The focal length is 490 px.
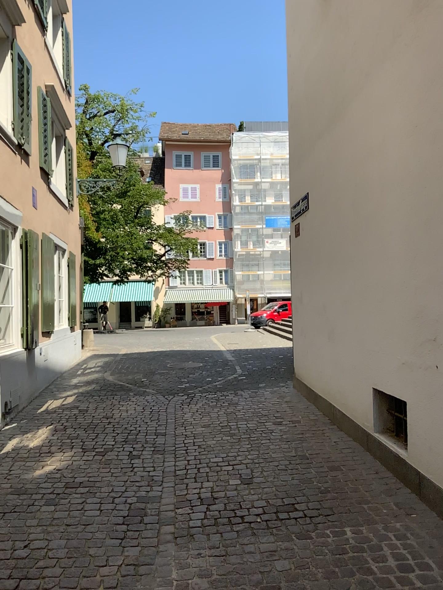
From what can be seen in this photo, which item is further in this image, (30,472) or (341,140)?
(341,140)

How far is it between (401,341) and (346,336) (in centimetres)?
119

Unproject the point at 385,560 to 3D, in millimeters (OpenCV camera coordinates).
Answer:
(848, 1391, 2570)

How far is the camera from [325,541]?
109 inches

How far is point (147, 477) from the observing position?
3812mm

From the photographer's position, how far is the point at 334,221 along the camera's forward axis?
4.96 m

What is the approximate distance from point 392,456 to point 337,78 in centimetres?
345

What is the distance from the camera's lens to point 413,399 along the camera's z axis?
3318mm

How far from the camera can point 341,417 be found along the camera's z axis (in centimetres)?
494

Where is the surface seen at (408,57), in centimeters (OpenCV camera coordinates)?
(124, -157, 329)

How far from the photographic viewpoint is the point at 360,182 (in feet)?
13.9

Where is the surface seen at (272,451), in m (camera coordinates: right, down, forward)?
(0.43, 1.38, 4.28)

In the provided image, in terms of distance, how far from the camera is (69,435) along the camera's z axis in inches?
196

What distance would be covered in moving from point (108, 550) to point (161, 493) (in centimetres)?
78

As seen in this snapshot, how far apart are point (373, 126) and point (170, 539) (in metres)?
3.28

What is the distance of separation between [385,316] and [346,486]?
129 cm

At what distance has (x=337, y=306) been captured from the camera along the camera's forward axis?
4969mm

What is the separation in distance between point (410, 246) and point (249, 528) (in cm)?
209

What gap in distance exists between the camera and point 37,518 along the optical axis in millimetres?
3137
